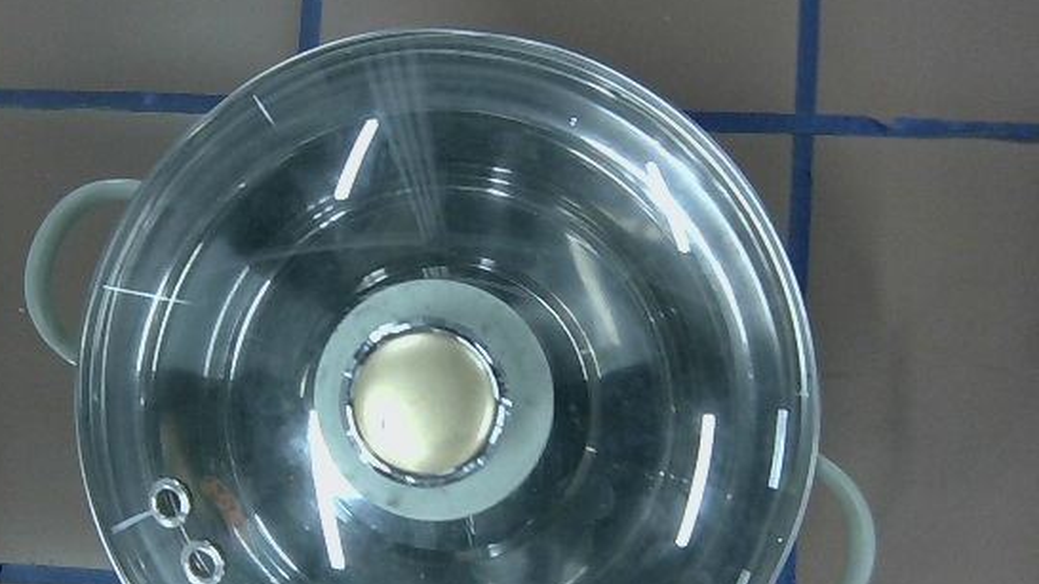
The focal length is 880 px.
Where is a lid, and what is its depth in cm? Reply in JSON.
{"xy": [450, 409], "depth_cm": 23.1}
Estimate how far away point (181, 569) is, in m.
0.306
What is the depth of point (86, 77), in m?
0.438
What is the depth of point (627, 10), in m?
0.424
